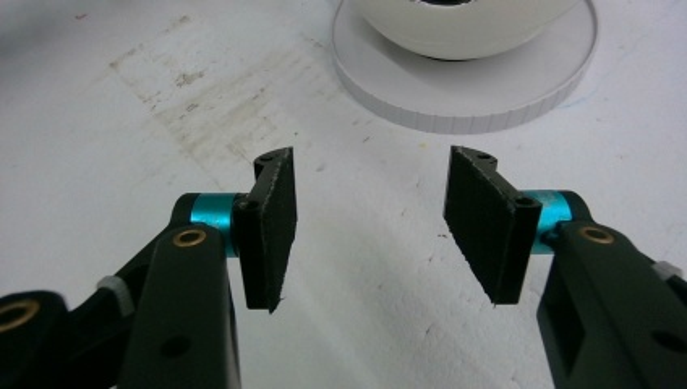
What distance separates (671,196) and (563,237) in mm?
145

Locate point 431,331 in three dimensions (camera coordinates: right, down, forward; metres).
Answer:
(0.039, 0.060, 0.154)

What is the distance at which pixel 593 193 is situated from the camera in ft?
0.570

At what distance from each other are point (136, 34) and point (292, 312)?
277mm

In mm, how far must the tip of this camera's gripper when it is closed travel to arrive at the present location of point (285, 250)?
29

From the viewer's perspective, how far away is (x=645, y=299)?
2.30 inches

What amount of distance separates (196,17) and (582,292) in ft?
1.090

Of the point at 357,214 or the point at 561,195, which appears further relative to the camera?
the point at 357,214

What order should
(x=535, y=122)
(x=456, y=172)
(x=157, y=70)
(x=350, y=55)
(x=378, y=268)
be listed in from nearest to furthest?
(x=456, y=172) < (x=378, y=268) < (x=535, y=122) < (x=350, y=55) < (x=157, y=70)

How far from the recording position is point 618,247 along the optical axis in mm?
70

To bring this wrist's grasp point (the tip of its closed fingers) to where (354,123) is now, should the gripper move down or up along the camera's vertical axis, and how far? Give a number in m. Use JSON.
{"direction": "up", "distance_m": 0.049}

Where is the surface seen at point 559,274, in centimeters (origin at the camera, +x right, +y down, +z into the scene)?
(4.5, 1.7, 7.3)

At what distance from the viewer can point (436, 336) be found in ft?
0.502

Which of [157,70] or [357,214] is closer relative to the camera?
[357,214]

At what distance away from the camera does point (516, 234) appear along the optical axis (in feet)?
0.262

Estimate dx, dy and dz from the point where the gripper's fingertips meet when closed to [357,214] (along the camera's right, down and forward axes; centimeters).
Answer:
(-0.1, 0.4, 7.4)

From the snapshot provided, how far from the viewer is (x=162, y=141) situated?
0.233 meters

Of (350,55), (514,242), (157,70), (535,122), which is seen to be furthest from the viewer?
(157,70)

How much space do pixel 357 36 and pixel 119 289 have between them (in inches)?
8.40

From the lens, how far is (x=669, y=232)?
0.160m

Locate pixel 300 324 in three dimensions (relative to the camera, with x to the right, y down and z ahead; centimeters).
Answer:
(-2.0, 6.1, 16.4)

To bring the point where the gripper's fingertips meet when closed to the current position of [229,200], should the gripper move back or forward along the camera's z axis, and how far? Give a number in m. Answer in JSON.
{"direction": "back", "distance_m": 0.025}

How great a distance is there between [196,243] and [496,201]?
0.069 meters

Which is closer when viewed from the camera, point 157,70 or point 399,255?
point 399,255

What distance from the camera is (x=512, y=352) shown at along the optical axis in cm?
14.6

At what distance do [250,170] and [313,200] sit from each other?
0.045m

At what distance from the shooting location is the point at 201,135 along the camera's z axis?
0.754 feet
